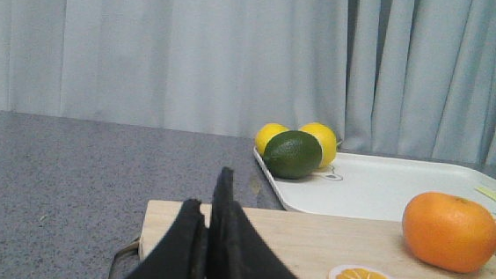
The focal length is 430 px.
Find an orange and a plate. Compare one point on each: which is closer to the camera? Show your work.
Orange: at (448, 229), depth ≈ 35.5 cm
Plate: at (360, 187), depth ≈ 59.6 cm
Comparison: 35.5 < 59.6
Answer: orange
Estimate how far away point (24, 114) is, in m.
0.770
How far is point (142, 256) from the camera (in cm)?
33.8
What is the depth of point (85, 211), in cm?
42.5
